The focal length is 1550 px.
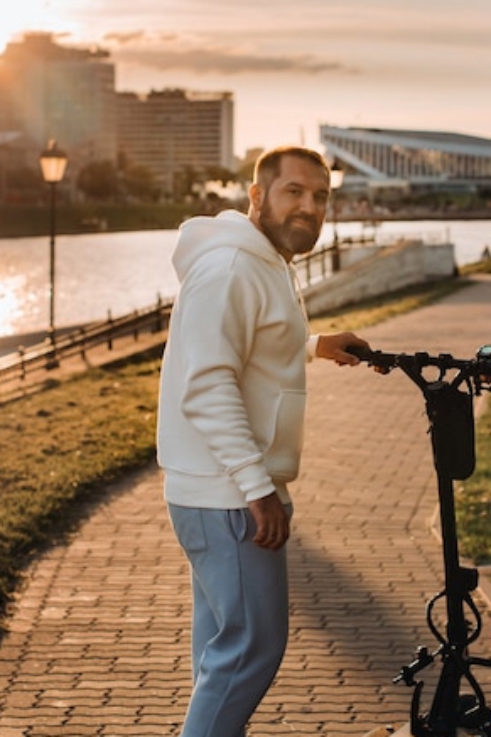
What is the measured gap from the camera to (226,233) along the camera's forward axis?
3654 millimetres

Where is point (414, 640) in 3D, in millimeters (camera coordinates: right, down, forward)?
(676, 1088, 6167)

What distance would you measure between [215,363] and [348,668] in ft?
8.13

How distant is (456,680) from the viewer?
4.11 meters

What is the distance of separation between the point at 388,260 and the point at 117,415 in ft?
77.1

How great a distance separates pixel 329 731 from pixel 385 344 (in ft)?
48.5

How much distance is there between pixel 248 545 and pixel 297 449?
286 mm

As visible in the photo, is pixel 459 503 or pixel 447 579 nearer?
pixel 447 579

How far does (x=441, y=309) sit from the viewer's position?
86.5ft

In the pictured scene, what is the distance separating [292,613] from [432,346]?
42.6 ft

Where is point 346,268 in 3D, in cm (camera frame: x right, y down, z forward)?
(238, -234, 3651)

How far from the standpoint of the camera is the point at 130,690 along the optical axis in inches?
217

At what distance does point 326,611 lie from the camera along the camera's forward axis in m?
6.65

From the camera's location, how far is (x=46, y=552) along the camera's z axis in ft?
26.3

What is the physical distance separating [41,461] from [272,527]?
305 inches

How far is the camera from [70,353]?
24.5 meters

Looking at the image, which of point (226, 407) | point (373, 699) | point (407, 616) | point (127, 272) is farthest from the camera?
point (127, 272)

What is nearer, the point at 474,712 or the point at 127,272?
the point at 474,712

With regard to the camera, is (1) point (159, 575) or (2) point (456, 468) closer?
(2) point (456, 468)

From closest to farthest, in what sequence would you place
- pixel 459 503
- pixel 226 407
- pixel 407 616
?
pixel 226 407, pixel 407 616, pixel 459 503

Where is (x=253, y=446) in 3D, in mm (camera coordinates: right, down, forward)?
(20, 180, 3590)

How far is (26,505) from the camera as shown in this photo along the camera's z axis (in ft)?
30.0

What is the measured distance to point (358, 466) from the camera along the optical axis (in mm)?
10831
